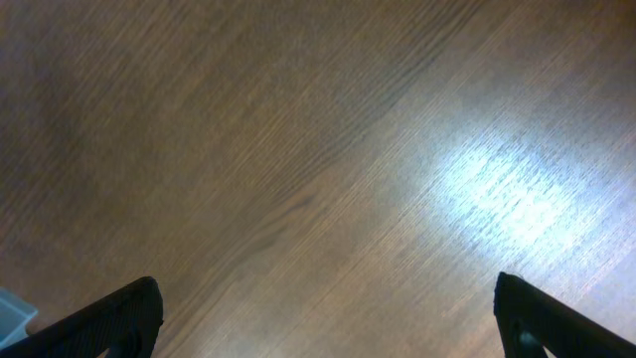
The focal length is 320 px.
camera range gap the spot at x=552, y=161 over the spot at x=218, y=31: 41 millimeters
d(the spot at x=552, y=161, the spot at x=83, y=46): 413 millimeters
depth at the spot at x=246, y=319: 303 millimeters
point-to-point distance the spot at x=335, y=300–the spot at x=200, y=55: 247 millimeters
